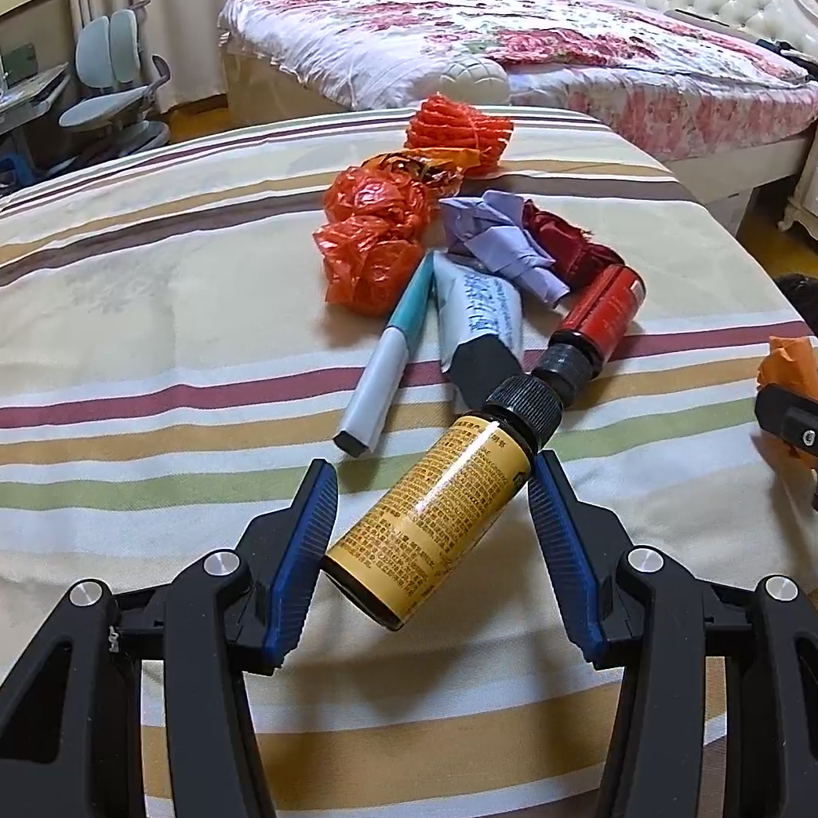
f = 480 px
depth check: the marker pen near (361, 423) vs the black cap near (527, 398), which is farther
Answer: It's the marker pen.
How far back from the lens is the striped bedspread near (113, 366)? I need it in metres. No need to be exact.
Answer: 0.18 metres from the camera.
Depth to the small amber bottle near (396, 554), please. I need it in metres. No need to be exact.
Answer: Its depth is about 0.09 metres.
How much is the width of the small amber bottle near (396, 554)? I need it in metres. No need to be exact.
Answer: That'd be about 0.02 metres.
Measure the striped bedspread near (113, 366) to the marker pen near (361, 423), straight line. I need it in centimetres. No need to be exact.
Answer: Just about 13 centimetres.
